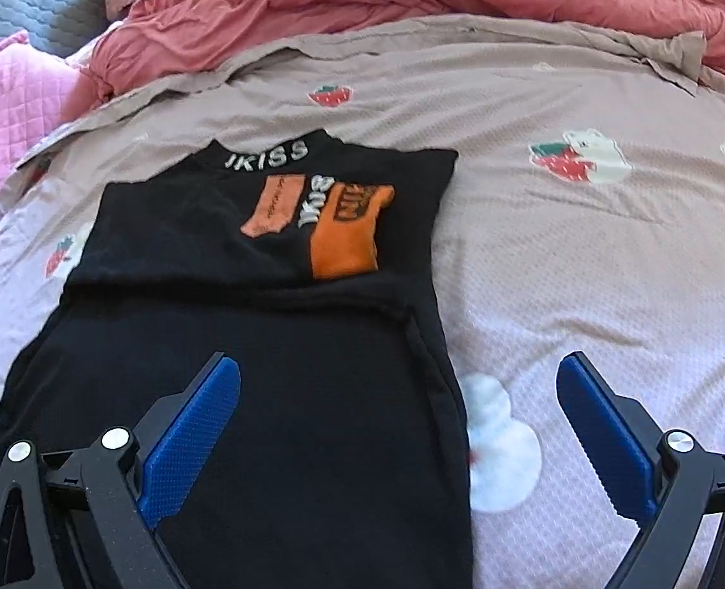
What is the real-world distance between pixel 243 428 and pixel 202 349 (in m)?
0.071

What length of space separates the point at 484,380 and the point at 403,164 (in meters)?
0.205

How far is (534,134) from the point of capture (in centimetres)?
33.6

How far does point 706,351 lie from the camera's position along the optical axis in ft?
0.603

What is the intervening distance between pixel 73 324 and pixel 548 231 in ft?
1.391

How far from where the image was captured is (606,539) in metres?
0.141

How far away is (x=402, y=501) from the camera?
185mm

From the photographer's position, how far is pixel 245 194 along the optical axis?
35.3 cm

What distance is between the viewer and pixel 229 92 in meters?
0.515

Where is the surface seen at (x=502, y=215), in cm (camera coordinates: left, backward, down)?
(-11.0, -29.0, -6.1)

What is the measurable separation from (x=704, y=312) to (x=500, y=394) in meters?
0.168

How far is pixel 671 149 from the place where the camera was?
27.8 centimetres

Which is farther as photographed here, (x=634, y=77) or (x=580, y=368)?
(x=634, y=77)

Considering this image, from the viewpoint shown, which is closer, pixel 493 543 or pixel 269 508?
pixel 493 543

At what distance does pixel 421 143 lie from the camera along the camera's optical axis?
36.4cm

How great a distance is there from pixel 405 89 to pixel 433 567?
0.462 metres

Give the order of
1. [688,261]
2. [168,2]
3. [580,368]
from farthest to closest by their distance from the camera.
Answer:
1. [168,2]
2. [688,261]
3. [580,368]

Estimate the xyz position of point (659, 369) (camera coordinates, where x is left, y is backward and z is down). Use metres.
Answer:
(-0.181, -0.190, 0.053)

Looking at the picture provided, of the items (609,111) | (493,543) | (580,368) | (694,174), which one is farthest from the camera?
(609,111)

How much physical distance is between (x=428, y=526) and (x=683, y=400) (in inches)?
6.52

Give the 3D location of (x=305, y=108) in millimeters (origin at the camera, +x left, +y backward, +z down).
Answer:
(71, -429, -221)

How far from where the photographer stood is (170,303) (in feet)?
0.965

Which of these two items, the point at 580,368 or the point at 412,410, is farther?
the point at 412,410
